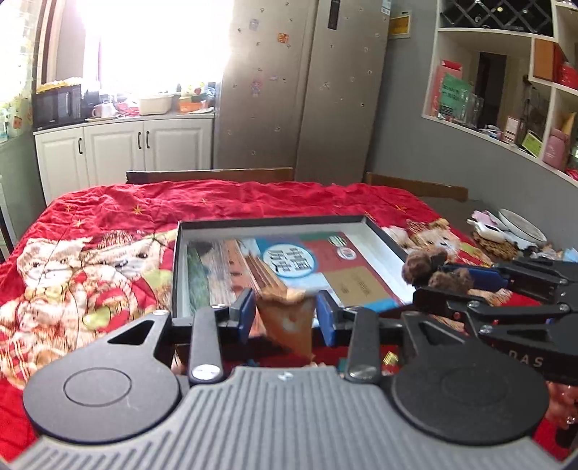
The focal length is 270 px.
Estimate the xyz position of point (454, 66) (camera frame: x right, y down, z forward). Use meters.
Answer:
(0.864, -0.842, 0.991)

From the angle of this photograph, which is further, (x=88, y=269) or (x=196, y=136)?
(x=196, y=136)

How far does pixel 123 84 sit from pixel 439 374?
235.5cm

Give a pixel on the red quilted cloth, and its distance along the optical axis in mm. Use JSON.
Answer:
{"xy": [108, 217], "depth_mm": 413}

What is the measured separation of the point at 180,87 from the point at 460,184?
6.201ft

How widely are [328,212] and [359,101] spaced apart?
1.162 m

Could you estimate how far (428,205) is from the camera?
0.728m

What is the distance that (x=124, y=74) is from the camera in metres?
1.566

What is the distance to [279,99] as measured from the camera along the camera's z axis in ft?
4.227

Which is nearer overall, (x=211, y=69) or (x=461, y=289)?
(x=461, y=289)

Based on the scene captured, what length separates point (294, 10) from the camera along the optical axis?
104.1 centimetres

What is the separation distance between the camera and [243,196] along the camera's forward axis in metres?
0.557

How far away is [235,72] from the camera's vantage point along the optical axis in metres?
1.151

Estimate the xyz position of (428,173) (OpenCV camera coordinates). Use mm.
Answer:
(730, -291, 1228)

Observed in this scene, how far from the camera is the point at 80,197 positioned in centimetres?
46.2

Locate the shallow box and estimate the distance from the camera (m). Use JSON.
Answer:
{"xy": [275, 224], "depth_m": 0.426}

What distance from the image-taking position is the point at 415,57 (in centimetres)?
115.2

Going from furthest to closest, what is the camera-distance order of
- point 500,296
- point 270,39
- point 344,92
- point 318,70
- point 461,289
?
point 344,92, point 318,70, point 270,39, point 500,296, point 461,289

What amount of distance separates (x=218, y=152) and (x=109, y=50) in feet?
4.754
